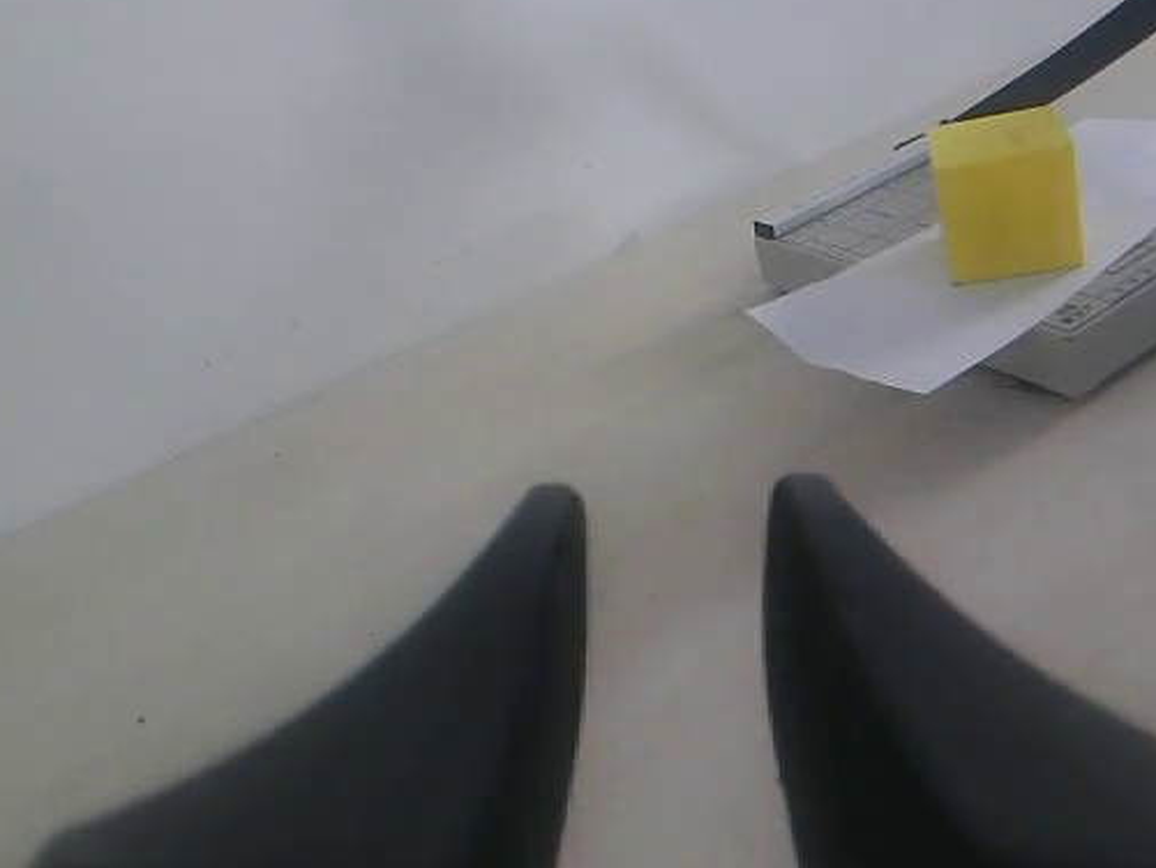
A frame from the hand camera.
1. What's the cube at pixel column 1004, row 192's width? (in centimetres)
6.2 cm, roughly.
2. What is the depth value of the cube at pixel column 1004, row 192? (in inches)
The cube at pixel column 1004, row 192 sits about 20.4 in away.
